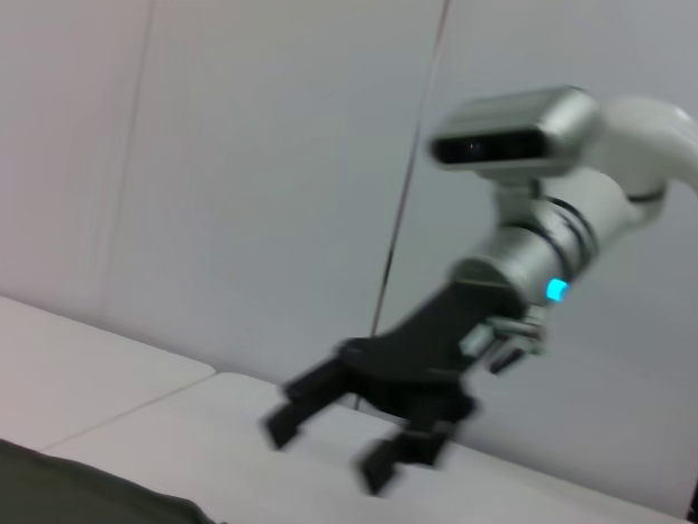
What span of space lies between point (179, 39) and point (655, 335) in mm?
679

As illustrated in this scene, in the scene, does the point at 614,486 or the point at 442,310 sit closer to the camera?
the point at 442,310

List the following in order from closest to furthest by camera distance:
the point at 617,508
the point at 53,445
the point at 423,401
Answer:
the point at 423,401, the point at 53,445, the point at 617,508

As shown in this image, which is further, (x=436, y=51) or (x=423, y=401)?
(x=436, y=51)

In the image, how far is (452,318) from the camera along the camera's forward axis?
435 mm

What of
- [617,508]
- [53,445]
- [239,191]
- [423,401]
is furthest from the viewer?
[239,191]

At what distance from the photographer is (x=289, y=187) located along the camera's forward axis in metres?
0.859

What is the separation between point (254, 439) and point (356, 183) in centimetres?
32.7

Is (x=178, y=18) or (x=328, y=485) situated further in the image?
(x=178, y=18)

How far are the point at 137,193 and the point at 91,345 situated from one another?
209 mm

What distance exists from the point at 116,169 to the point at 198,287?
0.647 feet

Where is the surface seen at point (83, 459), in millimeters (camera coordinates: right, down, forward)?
(-221, 165, 572)

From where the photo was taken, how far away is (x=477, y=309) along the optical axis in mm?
443

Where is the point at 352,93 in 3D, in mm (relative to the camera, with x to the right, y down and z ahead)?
(4, -203, 831)

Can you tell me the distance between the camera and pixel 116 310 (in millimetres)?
938

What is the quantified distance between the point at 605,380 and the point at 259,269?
17.05 inches

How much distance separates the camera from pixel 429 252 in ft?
2.681

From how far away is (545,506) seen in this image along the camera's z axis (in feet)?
2.274

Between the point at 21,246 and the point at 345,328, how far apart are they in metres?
0.489

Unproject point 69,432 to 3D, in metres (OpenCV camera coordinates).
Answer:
(-0.250, 0.153, 0.614)

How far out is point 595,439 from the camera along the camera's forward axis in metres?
0.782

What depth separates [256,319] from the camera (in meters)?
0.882

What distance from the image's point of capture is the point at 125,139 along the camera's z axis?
92.0 cm
